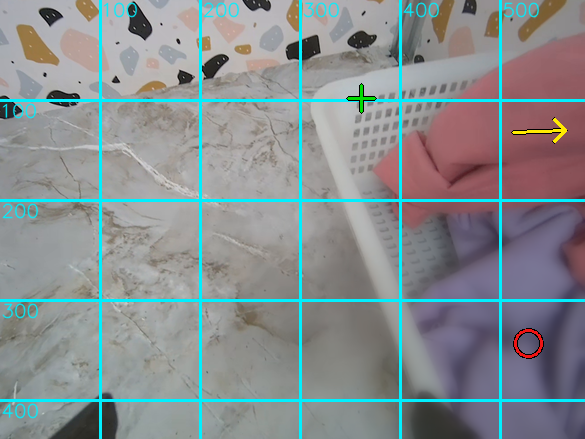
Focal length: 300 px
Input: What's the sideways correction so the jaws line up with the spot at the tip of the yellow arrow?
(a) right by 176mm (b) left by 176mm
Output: (a) right by 176mm
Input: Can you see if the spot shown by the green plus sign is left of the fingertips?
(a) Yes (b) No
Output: (b) No
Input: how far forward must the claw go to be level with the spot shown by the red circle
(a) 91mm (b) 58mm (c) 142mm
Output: (a) 91mm
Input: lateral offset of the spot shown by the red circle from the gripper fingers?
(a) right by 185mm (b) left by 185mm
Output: (a) right by 185mm
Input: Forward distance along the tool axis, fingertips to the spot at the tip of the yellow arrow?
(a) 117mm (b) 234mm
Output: (a) 117mm
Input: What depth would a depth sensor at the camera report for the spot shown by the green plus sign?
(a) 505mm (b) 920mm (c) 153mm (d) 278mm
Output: (d) 278mm
